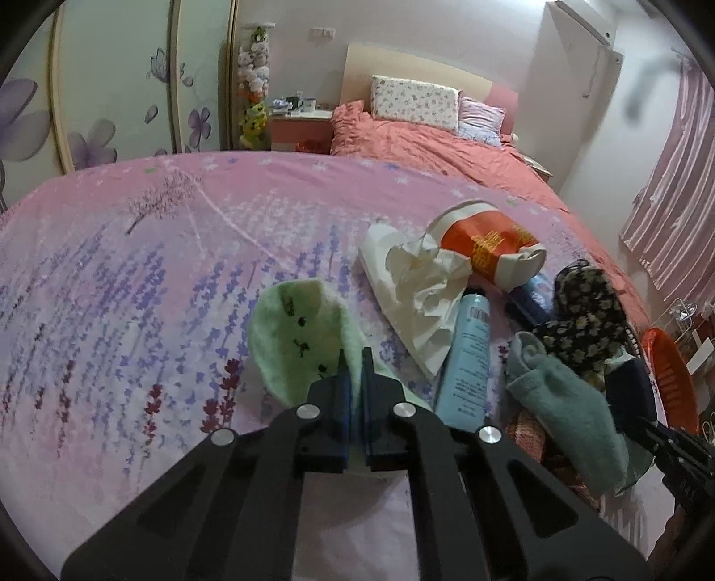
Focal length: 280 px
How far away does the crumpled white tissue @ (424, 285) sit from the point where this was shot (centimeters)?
approx. 16.7 centimeters
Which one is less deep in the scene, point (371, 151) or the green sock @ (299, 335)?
the green sock @ (299, 335)
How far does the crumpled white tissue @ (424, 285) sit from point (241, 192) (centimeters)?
approx. 21.4 centimeters
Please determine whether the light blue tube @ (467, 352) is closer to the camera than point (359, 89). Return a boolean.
true
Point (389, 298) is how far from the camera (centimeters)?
approx. 17.2 centimeters
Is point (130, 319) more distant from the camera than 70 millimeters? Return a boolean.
true
